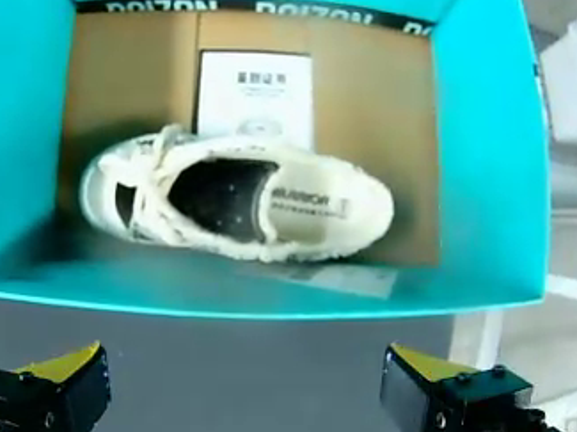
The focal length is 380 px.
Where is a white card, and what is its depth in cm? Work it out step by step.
Position in the image: (256, 93)
Edges: (200, 96), (312, 101)
Apparent span = √((312 - 200)² + (101 - 96)²) = 112 px
Actual span ≈ 10.7 cm
Depth = focal length · actual span / apparent span = 380 · 10.7 / 112 = 36.3 cm
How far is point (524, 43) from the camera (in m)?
0.200
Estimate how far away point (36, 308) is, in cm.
34.7
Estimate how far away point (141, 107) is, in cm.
34.4
